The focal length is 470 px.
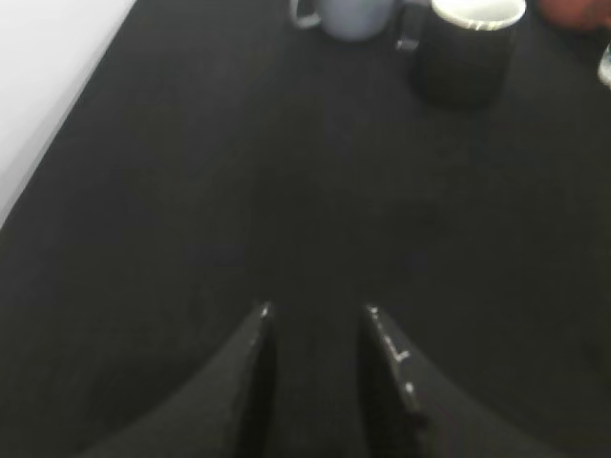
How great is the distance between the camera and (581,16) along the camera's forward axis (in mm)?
510

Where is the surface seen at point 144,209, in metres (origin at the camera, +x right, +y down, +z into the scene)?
(-0.122, -0.003, 0.358)

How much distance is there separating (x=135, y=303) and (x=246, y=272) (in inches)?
2.93

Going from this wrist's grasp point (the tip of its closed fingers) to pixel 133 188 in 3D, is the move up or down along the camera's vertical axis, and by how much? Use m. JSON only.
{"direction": "up", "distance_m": 0.051}

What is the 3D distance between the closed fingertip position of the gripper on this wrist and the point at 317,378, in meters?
0.168

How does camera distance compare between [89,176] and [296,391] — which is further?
[89,176]

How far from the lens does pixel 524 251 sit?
13.10 inches

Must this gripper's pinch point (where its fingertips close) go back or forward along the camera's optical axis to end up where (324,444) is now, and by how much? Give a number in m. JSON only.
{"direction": "forward", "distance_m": 0.133}

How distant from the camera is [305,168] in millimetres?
386

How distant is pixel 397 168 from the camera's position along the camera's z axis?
0.386 m

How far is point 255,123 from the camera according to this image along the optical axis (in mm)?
423

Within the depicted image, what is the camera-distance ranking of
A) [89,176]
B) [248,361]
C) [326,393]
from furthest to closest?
1. [89,176]
2. [326,393]
3. [248,361]

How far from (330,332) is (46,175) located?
26.3 centimetres

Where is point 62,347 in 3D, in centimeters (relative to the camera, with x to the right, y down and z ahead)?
(-14.8, 8.2, 28.8)

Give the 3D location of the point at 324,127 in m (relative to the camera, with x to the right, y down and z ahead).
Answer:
(0.017, -0.077, 0.419)

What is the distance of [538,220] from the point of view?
0.351 metres

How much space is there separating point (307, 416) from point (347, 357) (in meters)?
0.041

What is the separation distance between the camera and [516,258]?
0.329 m

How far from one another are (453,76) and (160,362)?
1.082ft

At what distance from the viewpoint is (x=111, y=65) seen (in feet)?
1.577

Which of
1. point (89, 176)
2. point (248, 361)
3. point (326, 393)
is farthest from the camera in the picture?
point (89, 176)

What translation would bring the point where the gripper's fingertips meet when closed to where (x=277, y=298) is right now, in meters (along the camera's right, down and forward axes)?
(-0.021, 0.024, 0.189)

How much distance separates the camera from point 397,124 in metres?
0.423

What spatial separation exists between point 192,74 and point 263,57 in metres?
0.075

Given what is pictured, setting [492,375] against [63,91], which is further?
[63,91]

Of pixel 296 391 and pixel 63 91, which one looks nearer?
pixel 296 391

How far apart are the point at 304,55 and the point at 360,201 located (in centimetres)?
20.9
